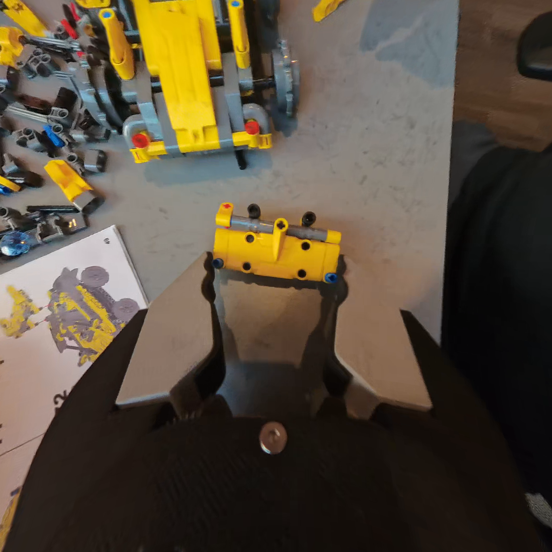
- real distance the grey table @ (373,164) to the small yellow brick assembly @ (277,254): 10.3 cm
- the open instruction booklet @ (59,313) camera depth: 14.3 cm
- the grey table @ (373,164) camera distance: 16.5 cm
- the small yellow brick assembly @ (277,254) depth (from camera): 12.8 cm
